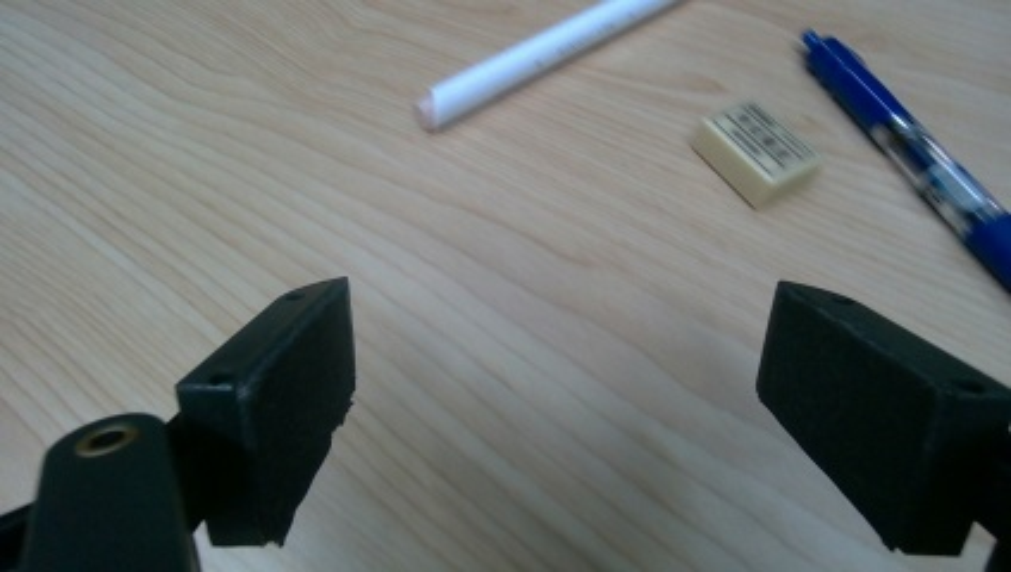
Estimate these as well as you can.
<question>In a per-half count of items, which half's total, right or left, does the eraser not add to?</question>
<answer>Left.</answer>
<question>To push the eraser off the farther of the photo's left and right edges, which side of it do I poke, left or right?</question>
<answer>Right.</answer>
